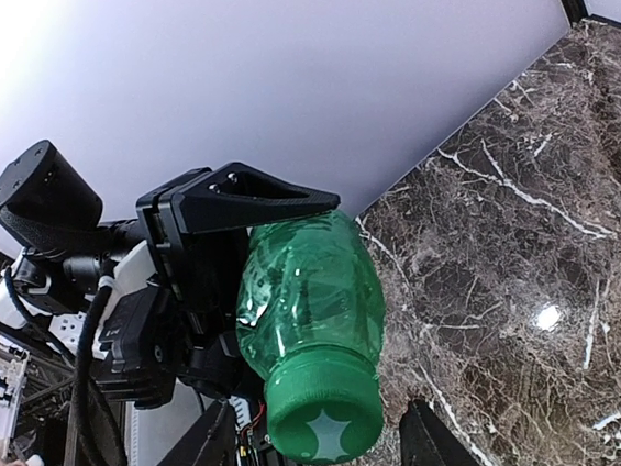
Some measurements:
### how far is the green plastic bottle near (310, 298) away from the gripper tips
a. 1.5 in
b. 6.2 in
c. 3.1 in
a

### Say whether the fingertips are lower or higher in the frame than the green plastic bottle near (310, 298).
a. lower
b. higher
a

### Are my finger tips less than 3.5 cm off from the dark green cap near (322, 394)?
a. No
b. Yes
b

